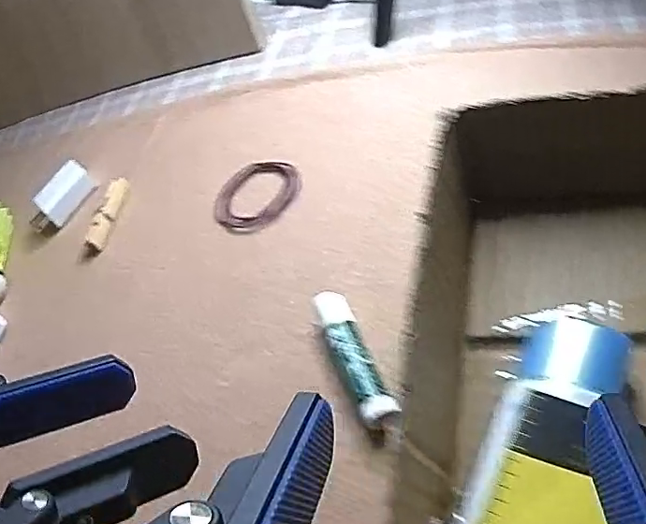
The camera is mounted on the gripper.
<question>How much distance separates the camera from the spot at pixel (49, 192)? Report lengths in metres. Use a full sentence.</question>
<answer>The z-distance from the camera to the spot at pixel (49, 192) is 0.437 metres.</answer>
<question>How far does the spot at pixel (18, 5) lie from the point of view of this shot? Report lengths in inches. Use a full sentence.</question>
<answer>The camera is separated from the spot at pixel (18, 5) by 19.6 inches.</answer>
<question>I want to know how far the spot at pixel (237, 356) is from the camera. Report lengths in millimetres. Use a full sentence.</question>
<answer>From the lens, the spot at pixel (237, 356) is about 303 millimetres away.</answer>
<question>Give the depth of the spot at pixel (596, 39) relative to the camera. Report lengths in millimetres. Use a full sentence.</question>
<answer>From the viewpoint of this photo, the spot at pixel (596, 39) is 337 millimetres away.</answer>
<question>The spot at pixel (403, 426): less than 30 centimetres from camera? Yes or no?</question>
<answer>Yes</answer>
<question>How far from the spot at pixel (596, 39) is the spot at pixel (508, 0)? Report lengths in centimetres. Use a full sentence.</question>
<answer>The Euclidean distance from the spot at pixel (508, 0) to the spot at pixel (596, 39) measures 9.3 centimetres.</answer>
